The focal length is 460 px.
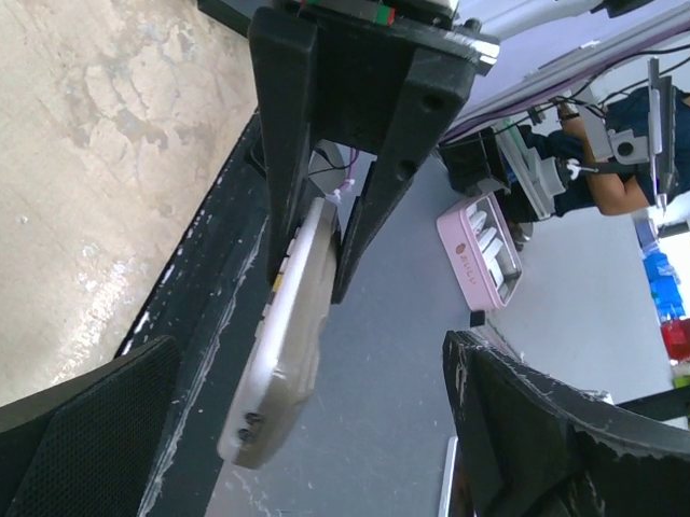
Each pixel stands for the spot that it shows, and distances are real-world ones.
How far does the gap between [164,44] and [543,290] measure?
200.2cm

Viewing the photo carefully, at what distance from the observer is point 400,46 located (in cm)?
14.4

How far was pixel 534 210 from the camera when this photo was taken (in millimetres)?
1449

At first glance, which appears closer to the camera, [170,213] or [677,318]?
[170,213]

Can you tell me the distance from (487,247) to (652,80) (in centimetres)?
35.1

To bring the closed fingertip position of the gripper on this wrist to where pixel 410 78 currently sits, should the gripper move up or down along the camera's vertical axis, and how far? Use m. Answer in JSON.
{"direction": "up", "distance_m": 0.081}

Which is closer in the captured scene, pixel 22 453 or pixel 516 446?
pixel 22 453

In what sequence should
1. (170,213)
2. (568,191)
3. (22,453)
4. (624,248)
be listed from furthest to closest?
(624,248), (568,191), (170,213), (22,453)

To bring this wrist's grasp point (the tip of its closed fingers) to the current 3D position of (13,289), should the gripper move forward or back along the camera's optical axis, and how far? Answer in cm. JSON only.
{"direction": "forward", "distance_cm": 13.1}

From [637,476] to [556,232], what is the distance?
2.562 m

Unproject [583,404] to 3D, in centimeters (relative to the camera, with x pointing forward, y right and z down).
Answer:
(8.9, 4.6, 2.8)

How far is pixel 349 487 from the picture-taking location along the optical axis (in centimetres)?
46.2

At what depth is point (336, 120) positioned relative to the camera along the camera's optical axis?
0.174 meters

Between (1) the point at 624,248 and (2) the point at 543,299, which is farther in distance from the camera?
(1) the point at 624,248

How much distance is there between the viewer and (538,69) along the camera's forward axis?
740 mm

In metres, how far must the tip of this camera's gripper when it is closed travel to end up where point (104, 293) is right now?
0.239

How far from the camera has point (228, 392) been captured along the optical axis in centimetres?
37.6

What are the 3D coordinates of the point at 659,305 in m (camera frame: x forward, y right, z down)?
(2.879, 1.965, 0.293)

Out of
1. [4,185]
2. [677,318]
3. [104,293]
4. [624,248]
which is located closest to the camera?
[4,185]

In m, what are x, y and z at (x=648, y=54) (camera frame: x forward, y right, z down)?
(0.637, 0.418, -0.282)

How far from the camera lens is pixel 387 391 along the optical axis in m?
0.558

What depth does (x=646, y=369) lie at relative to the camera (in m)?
2.565

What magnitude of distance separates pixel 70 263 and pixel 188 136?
0.551 ft

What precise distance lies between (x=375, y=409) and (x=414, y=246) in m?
0.282

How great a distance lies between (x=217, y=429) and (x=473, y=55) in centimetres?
32.3

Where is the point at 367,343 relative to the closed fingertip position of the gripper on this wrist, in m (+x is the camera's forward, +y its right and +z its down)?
(0.405, 0.035, 0.075)

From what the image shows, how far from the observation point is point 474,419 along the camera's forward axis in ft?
0.376
